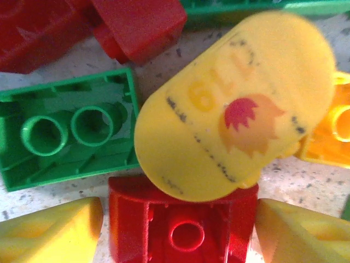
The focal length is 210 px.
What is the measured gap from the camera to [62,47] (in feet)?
0.24

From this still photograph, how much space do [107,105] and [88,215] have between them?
0.141 feet

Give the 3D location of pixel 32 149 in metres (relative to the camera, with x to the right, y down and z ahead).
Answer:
(-0.046, 0.006, 0.068)

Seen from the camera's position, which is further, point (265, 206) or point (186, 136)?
point (265, 206)

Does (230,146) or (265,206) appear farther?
(265,206)

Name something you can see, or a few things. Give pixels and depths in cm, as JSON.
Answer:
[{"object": "red brick", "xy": [183, 238], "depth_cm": 8.2}]

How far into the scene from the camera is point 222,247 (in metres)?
0.08

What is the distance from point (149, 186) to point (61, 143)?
3.5 cm

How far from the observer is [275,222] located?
0.07 metres

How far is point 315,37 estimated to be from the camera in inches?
2.26

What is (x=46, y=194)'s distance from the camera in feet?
0.31

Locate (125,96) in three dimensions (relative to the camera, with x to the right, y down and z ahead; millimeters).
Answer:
(-16, -11, 67)

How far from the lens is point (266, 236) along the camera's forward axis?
8.3cm

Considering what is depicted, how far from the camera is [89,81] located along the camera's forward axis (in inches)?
2.58

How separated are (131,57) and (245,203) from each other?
64 millimetres

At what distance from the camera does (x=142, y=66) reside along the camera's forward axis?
3.39 inches

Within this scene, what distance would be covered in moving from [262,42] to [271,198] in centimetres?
7.6
